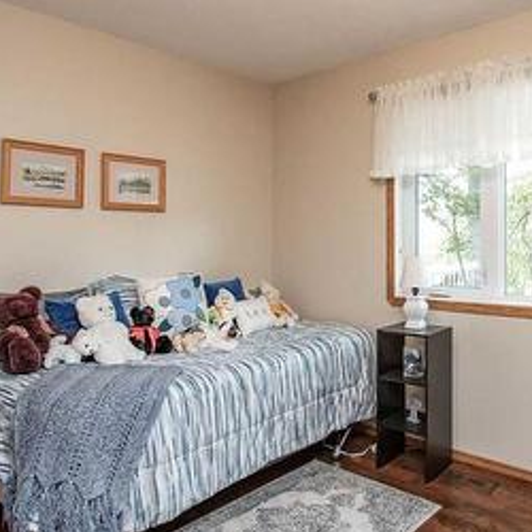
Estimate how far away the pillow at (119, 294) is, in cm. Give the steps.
Opposite edges: (87, 285), (130, 321)
True size ≈ 29.7 cm
Size in the image = √((130 - 87)² + (321 - 285)²) = 56 px
Focal length ≈ 500 px
Distance from the camera = focal length · true size / size in the image = 500 · 29.7 / 56 = 265.2 cm
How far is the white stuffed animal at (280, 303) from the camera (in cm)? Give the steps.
Opposite edges: (260, 283), (292, 325)
True size ≈ 33.1 cm
Size in the image = √((292 - 260)² + (325 - 283)²) = 53 px
Distance from the camera = focal length · true size / size in the image = 500 · 33.1 / 53 = 312.3 cm
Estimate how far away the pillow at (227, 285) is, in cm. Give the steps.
Opposite edges: (204, 294), (244, 287)
True size ≈ 24.8 cm
Size in the image = √((244 - 204)² + (294 - 287)²) = 41 px
Distance from the camera = focal length · true size / size in the image = 500 · 24.8 / 41 = 302.4 cm
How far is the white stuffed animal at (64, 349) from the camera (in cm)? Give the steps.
Opposite edges: (44, 356), (81, 356)
True size ≈ 16.4 cm
Size in the image = 81 - 44 = 37 px
Distance from the camera = focal length · true size / size in the image = 500 · 16.4 / 37 = 221.6 cm
